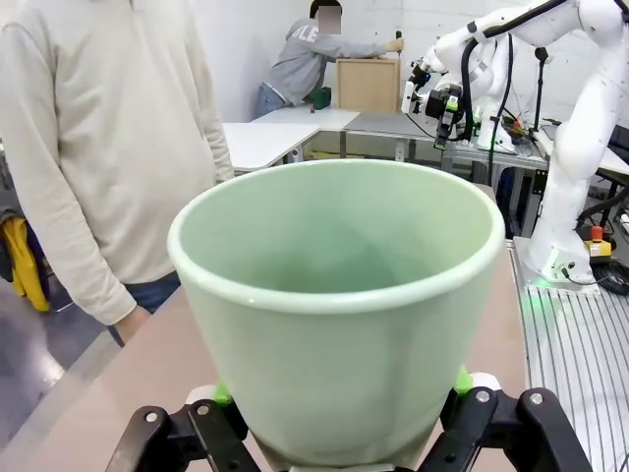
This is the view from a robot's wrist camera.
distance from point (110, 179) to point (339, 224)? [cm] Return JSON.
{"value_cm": 52.5}

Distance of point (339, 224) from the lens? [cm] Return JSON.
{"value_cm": 12.4}

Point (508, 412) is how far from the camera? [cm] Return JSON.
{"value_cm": 8.6}

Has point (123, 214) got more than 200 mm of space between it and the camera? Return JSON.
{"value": true}

